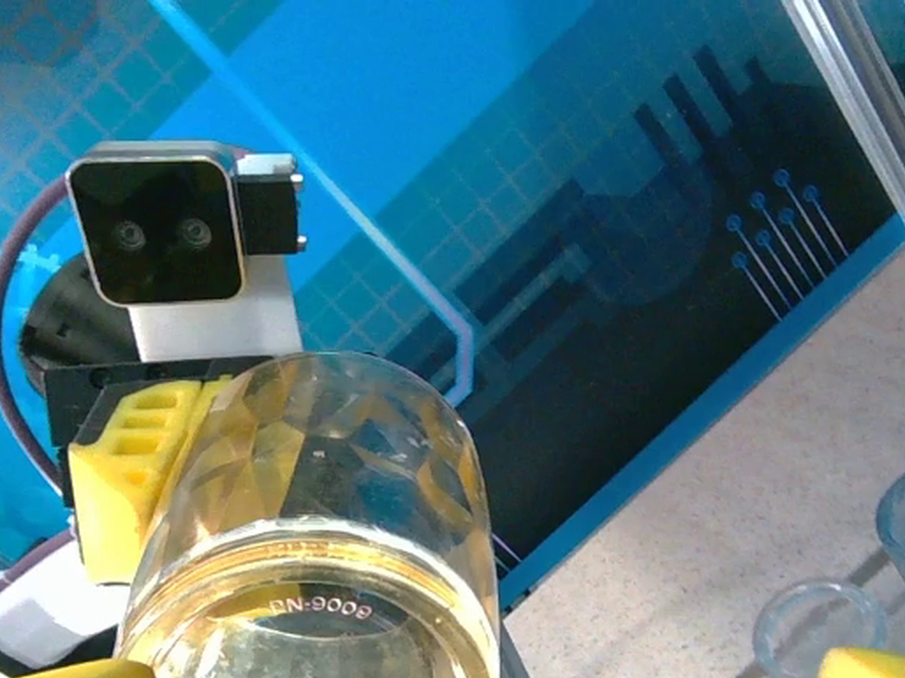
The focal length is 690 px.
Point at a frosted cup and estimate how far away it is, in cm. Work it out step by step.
Pixel: (312, 615)
Opposite edges: (131, 598), (495, 598)
Size in the image = 495 - 131 = 364 px
True size: about 5.2 cm
Depth = focal length * true size / size in the image = 690 * 5.2 / 364 = 9.9 cm
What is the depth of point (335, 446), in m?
0.113
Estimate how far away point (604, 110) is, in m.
0.712
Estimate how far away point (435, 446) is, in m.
0.130
